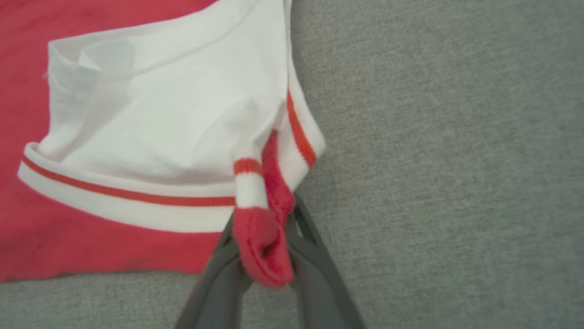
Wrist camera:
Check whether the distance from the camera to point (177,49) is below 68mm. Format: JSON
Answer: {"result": false}
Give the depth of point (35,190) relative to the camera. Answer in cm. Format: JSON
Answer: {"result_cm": 13.1}
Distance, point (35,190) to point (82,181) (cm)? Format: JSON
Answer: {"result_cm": 3.6}
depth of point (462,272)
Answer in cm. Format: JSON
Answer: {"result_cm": 10.6}
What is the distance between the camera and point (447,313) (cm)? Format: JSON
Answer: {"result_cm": 10.4}
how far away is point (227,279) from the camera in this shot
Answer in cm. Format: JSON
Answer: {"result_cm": 6.6}
